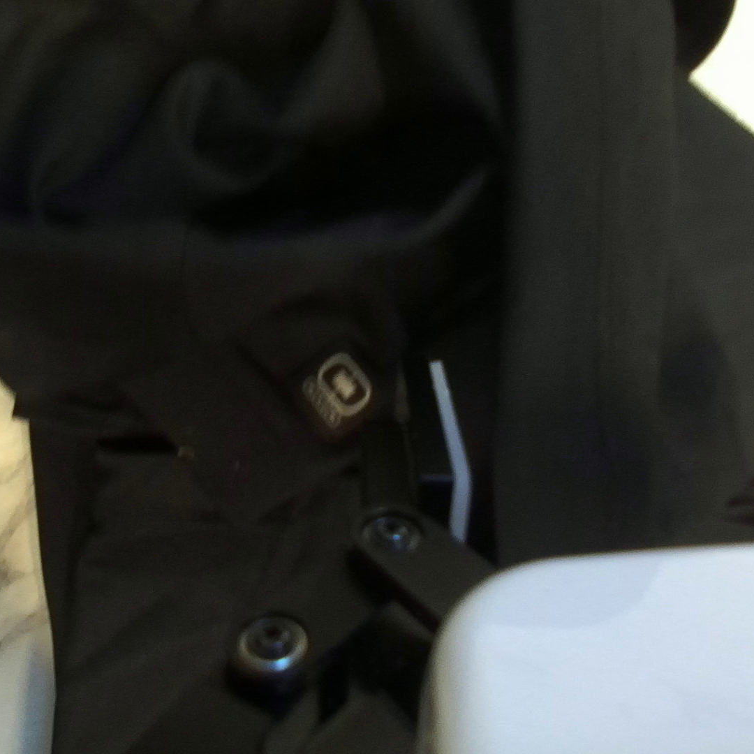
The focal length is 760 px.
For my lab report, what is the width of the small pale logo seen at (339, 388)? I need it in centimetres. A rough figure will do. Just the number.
2
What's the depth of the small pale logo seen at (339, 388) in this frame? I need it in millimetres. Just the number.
215
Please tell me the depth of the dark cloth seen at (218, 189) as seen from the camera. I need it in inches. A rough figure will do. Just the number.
7
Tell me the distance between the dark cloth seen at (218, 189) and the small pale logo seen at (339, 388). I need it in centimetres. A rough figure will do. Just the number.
6
